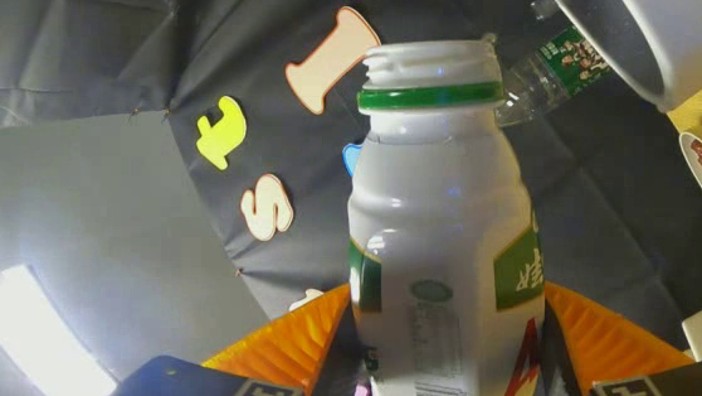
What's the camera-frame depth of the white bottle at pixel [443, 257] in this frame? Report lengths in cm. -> approx. 9.3 centimeters
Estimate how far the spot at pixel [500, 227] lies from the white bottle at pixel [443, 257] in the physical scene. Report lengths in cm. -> approx. 1.6 centimeters
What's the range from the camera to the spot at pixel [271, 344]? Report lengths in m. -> approx. 0.108 meters
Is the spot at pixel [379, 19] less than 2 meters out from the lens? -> yes
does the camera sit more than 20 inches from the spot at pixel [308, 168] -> yes
